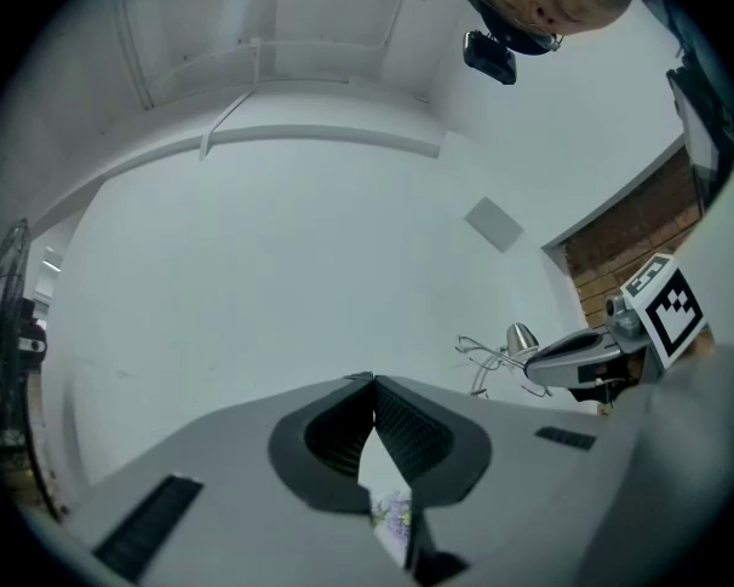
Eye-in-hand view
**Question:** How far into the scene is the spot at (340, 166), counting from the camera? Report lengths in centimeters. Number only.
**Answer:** 66.1

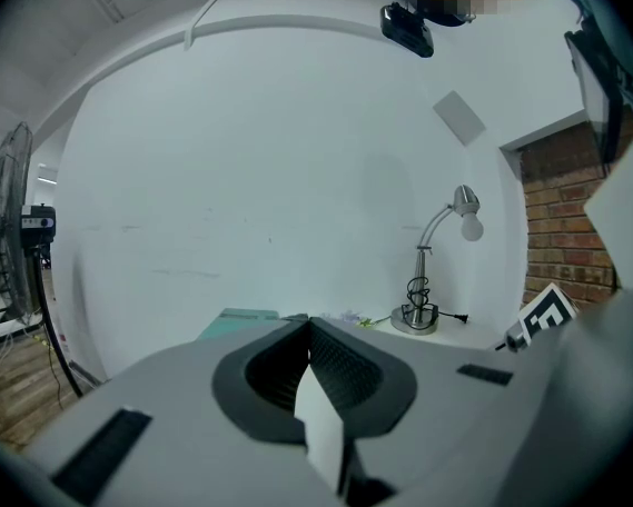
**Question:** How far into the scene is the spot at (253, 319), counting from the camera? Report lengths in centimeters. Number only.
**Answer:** 43.0

